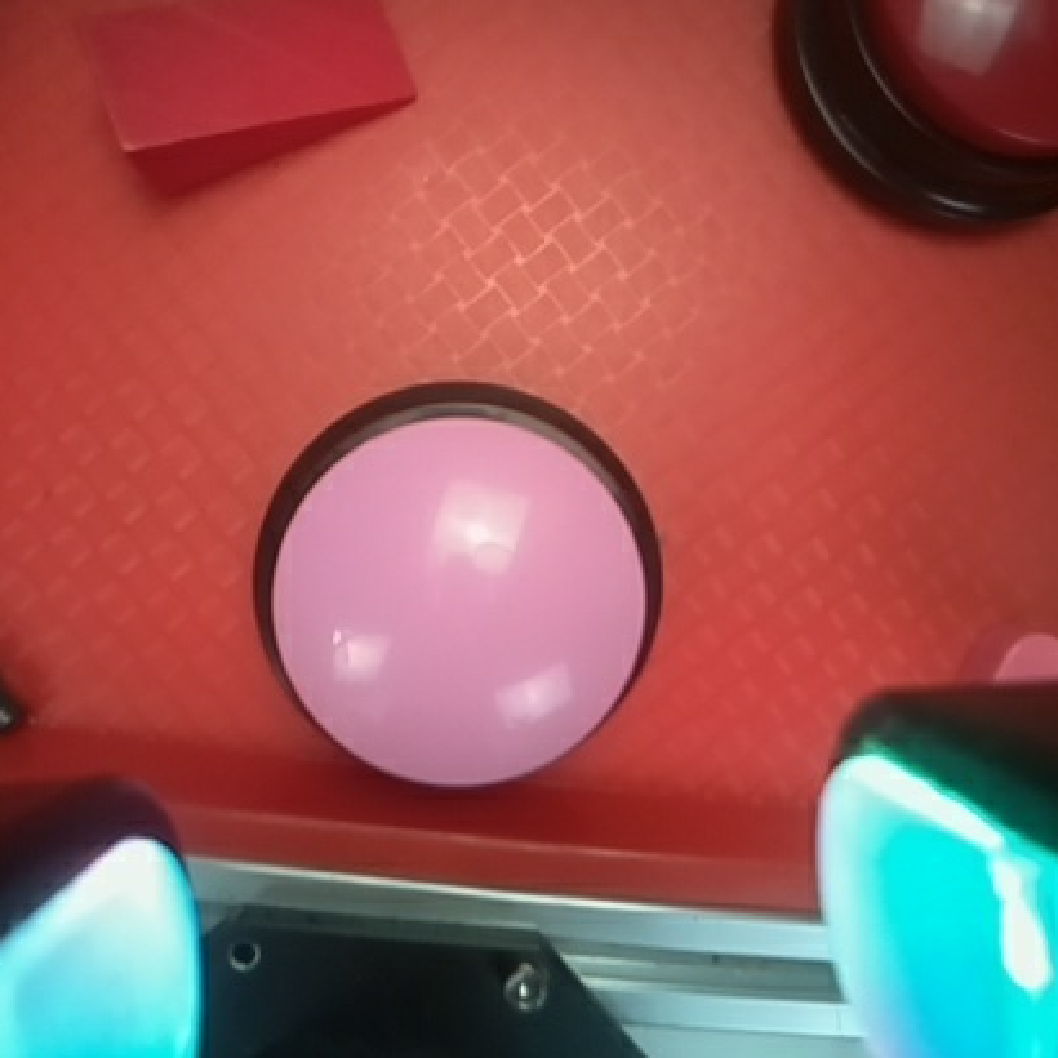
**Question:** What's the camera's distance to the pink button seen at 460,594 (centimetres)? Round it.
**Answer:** The camera is 16 centimetres from the pink button seen at 460,594.

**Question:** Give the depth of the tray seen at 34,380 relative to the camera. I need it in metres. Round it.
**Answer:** Close to 0.19 metres.

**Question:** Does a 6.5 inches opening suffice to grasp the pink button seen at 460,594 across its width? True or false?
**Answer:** True

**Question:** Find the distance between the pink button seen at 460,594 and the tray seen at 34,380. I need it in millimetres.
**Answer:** Somewhere around 112 millimetres.

